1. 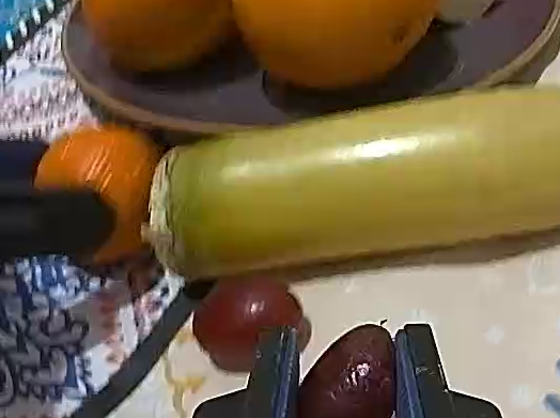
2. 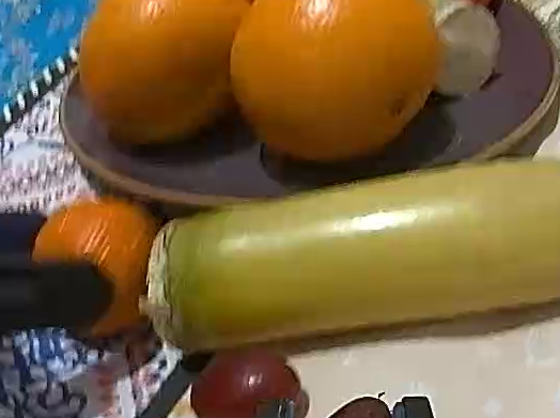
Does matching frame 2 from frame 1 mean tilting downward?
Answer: no
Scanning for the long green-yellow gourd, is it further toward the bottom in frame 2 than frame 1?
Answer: yes
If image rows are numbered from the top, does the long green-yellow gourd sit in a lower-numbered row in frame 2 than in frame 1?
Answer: no
